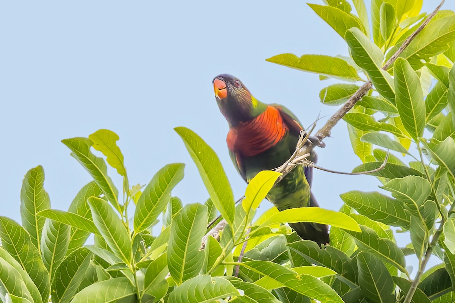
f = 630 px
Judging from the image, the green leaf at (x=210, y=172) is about 4.6 inches long.
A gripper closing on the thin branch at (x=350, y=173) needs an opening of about 0.1 inches.
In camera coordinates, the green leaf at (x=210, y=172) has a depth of 27.1 inches.
